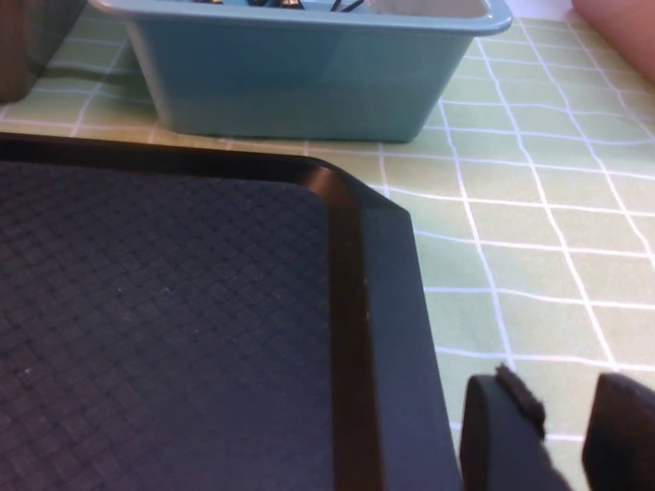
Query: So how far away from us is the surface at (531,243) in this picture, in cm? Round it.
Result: 33 centimetres
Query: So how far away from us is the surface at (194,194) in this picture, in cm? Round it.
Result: 33 centimetres
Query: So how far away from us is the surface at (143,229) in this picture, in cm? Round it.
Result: 31 centimetres
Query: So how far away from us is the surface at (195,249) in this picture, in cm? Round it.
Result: 30 centimetres
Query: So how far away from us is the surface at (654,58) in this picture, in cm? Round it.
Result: 48 centimetres
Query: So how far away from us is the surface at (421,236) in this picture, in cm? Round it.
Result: 33 centimetres
